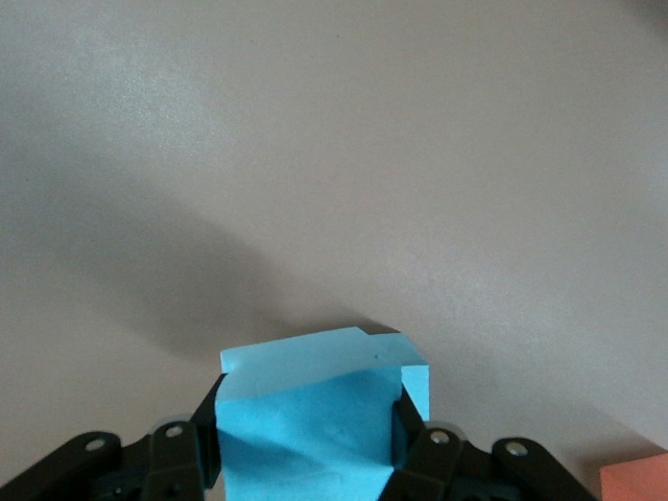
Q1. Please tell me the depth of the light blue block @ (x=314, y=419) as seen from the camera. Give it in cm. No need to be exact.
A1. 12 cm

Q2. What's the distance from my viewpoint to the surface at (x=447, y=37) (cm)? No need to be exact.
A2. 27 cm

Q3. Is the surface at (x=403, y=412) nearer than 9.7 cm to the camera or not?
A3. nope

Q4. Measured from the camera, is the surface at (x=182, y=421) farther than the surface at (x=375, y=275)?
A4. nope

